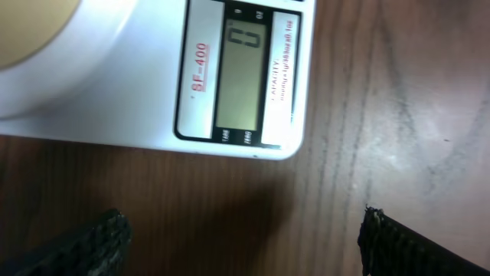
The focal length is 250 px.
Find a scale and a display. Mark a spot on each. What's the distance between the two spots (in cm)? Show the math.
Scale: pixel (171, 75), depth ≈ 11.5 cm
Display: pixel (242, 60), depth ≈ 12.0 cm
Difference across the image ≈ 3.4 cm
Depth difference = 12.0 − 11.5 = 0.5 cm
Total distance = √(difference across the image² + depth difference²) = √(3.4² + 0.5²) = 3.4 cm
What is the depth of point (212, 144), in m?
0.118
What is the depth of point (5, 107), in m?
0.097
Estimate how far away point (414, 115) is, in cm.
14.1
